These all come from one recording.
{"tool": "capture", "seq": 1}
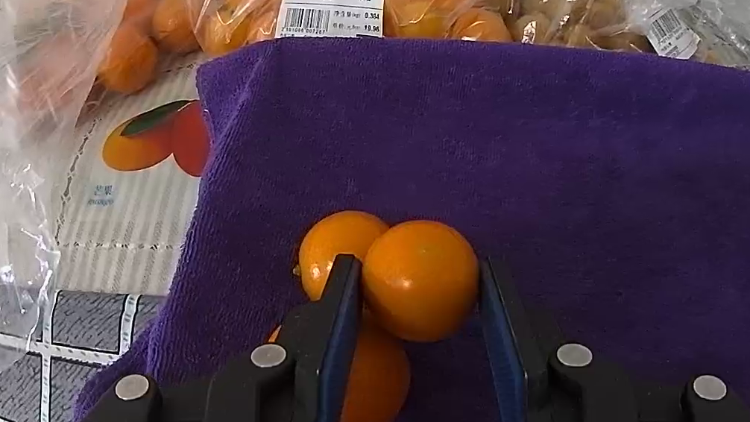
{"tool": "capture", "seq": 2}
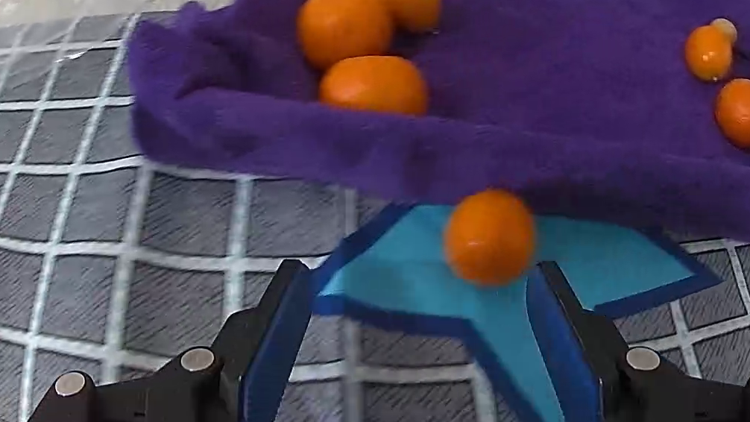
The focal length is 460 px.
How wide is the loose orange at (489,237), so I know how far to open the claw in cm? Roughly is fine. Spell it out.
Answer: three centimetres
